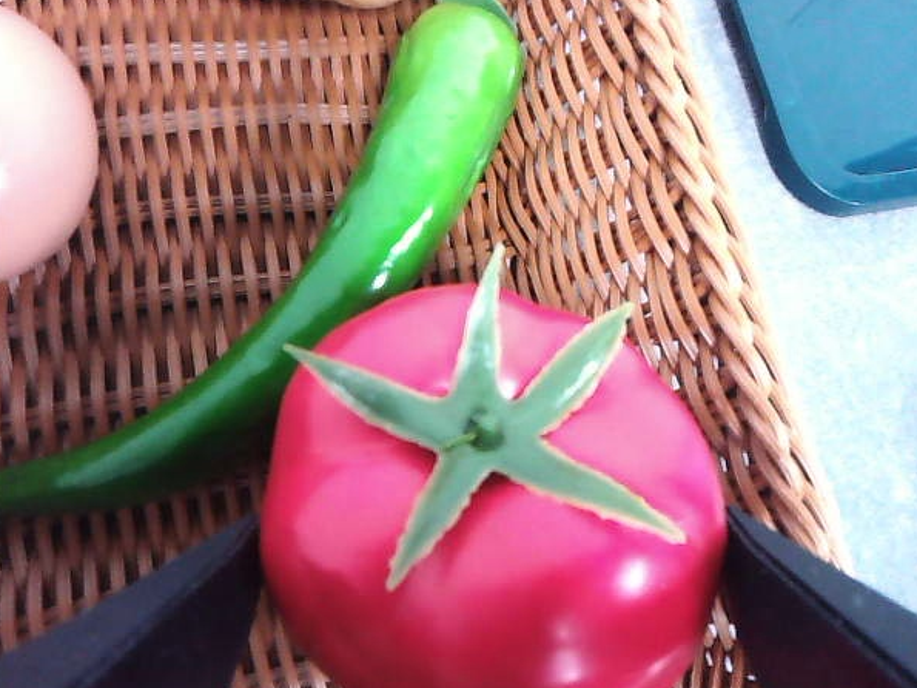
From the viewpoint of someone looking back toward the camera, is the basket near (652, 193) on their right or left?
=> left
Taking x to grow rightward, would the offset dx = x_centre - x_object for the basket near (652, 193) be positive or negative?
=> negative
